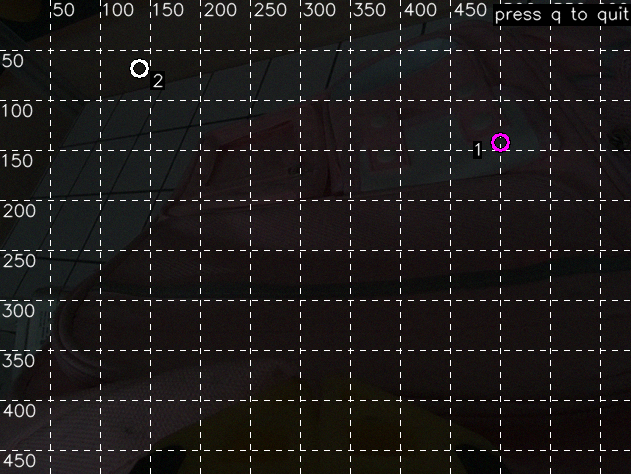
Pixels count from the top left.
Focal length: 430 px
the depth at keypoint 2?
0.682m
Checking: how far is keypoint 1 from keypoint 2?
0.616m
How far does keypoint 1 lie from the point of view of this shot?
0.254m
